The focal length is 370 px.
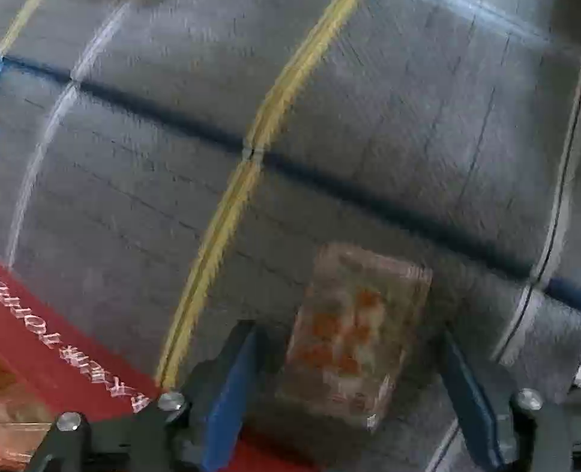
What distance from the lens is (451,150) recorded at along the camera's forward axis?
11.2 cm

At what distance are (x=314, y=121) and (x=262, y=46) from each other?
0.039 meters

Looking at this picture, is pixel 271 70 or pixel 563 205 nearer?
pixel 563 205

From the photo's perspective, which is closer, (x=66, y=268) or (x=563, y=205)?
(x=563, y=205)

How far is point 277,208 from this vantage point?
121mm

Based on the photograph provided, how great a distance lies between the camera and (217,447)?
74mm

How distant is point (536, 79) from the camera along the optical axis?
0.107 metres

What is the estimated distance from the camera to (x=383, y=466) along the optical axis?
109mm

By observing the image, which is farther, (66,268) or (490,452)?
(66,268)

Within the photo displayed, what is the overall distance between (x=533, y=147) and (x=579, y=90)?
0.123 feet

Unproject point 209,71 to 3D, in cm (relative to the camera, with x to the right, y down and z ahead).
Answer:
(-3.3, -6.2, 13.0)

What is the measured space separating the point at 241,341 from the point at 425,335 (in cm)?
5.8

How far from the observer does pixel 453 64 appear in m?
0.114

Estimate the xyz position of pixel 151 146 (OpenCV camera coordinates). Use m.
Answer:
(-0.054, -0.034, 0.132)

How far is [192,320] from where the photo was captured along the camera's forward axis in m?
0.125

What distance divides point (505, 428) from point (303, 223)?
8.4 cm

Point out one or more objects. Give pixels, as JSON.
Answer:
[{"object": "small clear-wrapped brown snack", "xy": [352, 343]}, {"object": "red toffee tin", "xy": [28, 325]}]

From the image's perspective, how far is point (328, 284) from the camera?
116mm
